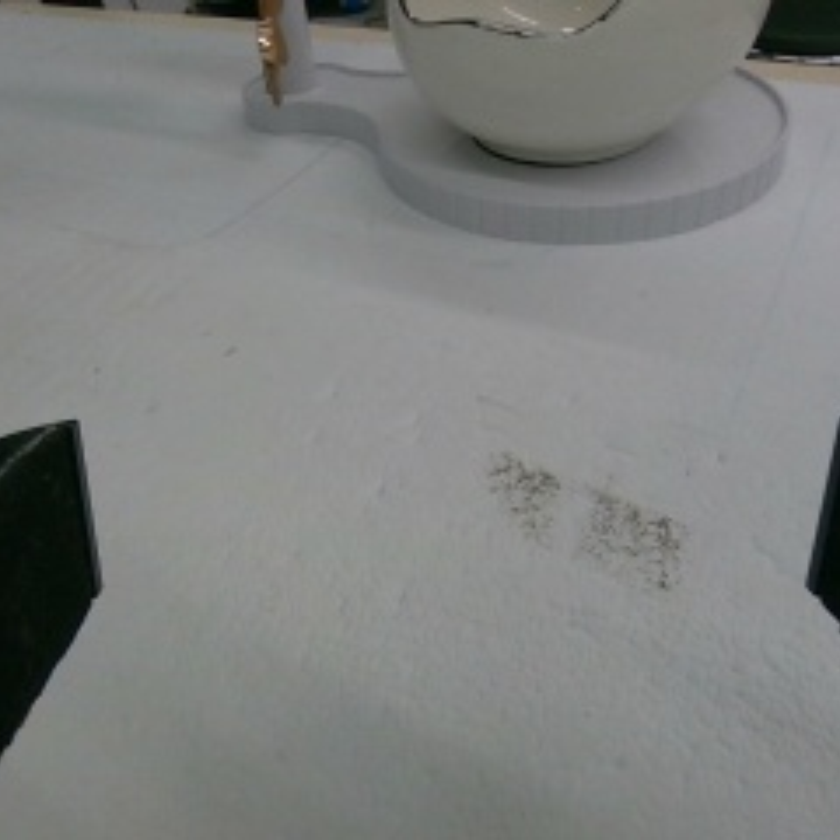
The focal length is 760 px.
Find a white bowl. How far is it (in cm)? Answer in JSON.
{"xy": [565, 78], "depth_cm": 24.6}
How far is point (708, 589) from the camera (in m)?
0.168
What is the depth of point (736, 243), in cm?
26.6
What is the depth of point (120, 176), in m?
0.359
